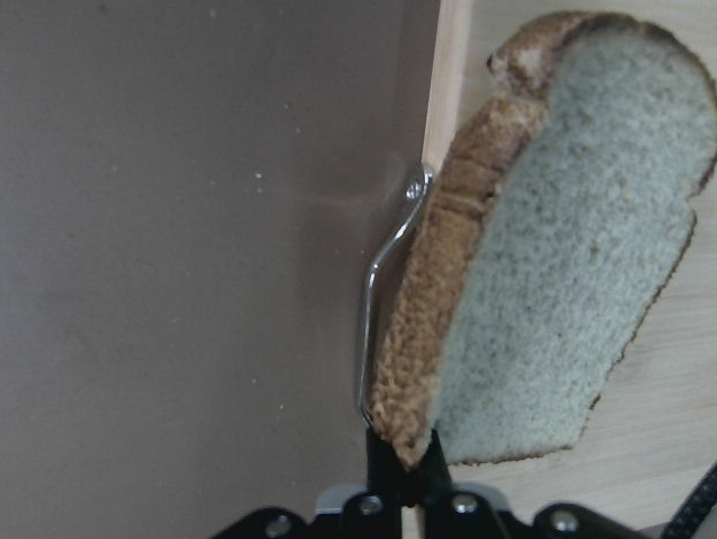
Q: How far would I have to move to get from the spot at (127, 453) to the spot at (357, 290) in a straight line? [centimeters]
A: 9.3cm or so.
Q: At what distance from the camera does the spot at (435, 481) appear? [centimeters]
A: About 12.6cm from the camera.
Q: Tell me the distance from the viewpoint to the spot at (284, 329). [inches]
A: Close to 6.9in.
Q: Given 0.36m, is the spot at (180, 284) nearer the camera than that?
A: Yes.
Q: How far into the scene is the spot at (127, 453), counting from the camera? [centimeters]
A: About 17.6cm from the camera.
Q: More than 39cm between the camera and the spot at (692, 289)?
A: No.
